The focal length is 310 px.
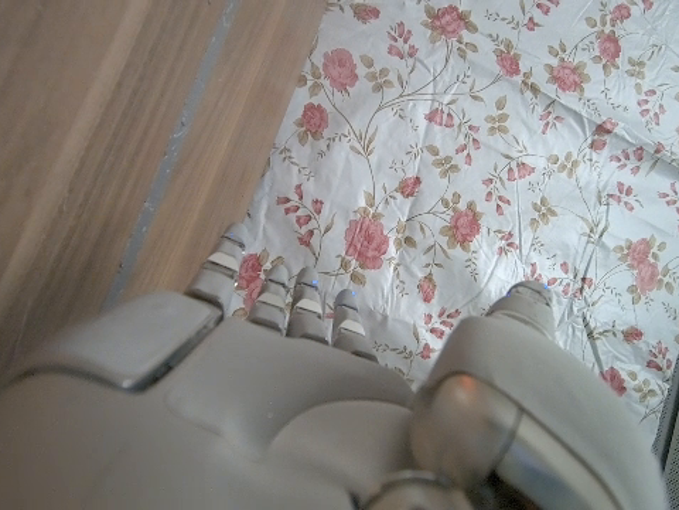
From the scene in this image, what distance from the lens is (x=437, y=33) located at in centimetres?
56.2

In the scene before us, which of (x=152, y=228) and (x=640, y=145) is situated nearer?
(x=152, y=228)

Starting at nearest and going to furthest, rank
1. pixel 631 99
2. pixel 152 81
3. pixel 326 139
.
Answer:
pixel 152 81 < pixel 326 139 < pixel 631 99

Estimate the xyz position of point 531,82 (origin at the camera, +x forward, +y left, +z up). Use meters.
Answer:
(0.580, -0.353, 0.291)

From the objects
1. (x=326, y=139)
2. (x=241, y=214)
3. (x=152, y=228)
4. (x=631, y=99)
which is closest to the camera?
(x=152, y=228)

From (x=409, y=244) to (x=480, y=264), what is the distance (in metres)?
0.13

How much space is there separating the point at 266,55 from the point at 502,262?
0.48 meters

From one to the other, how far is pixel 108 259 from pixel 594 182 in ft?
2.50

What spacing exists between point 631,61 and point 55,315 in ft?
3.01

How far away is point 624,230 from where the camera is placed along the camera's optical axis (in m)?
0.59

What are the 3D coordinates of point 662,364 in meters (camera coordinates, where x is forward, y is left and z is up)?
(0.597, -0.637, -0.200)

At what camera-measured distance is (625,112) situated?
0.60 metres

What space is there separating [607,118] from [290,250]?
2.099 feet

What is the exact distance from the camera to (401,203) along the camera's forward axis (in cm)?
55.7

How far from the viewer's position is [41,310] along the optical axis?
0.17m

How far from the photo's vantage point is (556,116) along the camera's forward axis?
23.17 inches

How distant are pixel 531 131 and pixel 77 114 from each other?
26.23 inches

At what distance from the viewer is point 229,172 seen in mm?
370

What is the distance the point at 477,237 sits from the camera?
1.830ft

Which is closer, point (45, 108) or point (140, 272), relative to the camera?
point (45, 108)

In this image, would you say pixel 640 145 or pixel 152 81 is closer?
pixel 152 81

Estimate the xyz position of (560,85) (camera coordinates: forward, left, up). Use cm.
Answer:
(58.7, -41.4, 29.0)

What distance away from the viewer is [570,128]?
59.3cm
